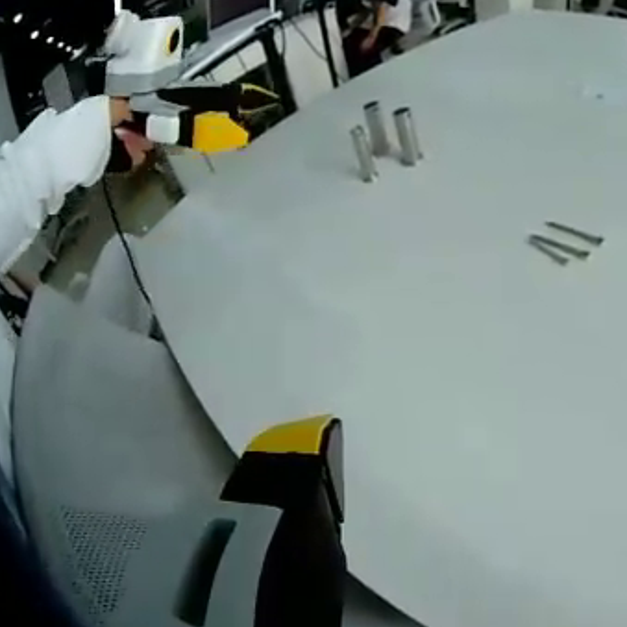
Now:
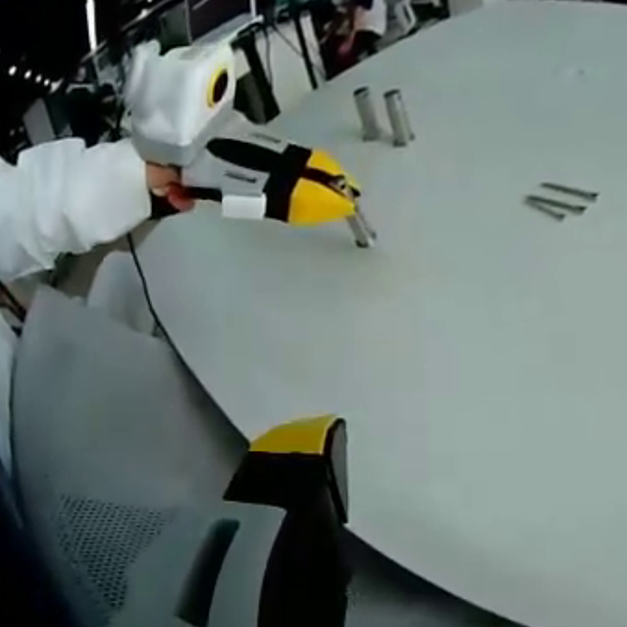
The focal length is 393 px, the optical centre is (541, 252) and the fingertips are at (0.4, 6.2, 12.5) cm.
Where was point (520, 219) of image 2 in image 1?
[523, 259]
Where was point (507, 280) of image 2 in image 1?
[505, 324]
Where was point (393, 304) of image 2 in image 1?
[390, 334]
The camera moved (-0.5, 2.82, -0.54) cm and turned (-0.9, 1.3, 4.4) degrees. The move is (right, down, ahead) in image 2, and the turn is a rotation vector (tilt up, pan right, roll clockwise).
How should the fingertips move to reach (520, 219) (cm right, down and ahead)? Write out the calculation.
Match in image 1: (523, 259)
Lens distortion: small
Without the rotation = (523, 259) rotated by (0.9, -1.3, -4.4) degrees = (514, 255)
Shift in y = 255 − 219 = 36 px
Pixels from centre = 255 − 252 = 3 px
Depth = (focal length × move down − pixels from centre × move ahead) / shift = (393 × 2.82 − 3 × (-0.54)) / 36 = (1108.26 − (-1.62)) / 36 = 1109.88 / 36 = 30.8 cm
Right of the camera = (x − centre x) × depth / focal length = (520 − 541) × 30.8 / 393 = -1.6 cm
Down from the camera = (y − centre y) × depth / focal length = (219 − 252) × 30.8 / 393 = -2.6 cm
From the fingertips = (right, down, depth) − fingertips = (-1.6, -2.6, 30.8) − (0.4, 6.2, 12.5) = (-2.0, -8.8, 18.3) cm
Between the fingers? no
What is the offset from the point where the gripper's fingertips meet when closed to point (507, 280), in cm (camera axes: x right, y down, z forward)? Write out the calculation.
Match in image 1: (505, 324)
Lens distortion: small
Without the rotation = (505, 324) rotated by (0.9, -1.3, -4.4) degrees = (502, 321)
Shift in y = 321 − 280 = 41 px
Pixels from centre = 321 − 252 = 69 px
Depth = (focal length × move down − pixels from centre × move ahead) / shift = (393 × 2.82 − 69 × (-0.54)) / 41 = (1108.26 − (-37.26)) / 41 = 1145.52 / 41 = 27.9 cm
Right of the camera = (x − centre x) × depth / focal length = (507 − 541) × 27.9 / 393 = -2.4 cm
Down from the camera = (y − centre y) × depth / focal length = (280 − 252) × 27.9 / 393 = 2.0 cm
From the fingertips = (right, down, depth) − fingertips = (-2.4, 2.0, 27.9) − (0.4, 6.2, 12.5) = (-2.8, -4.2, 15.4) cm
Between the fingers? no
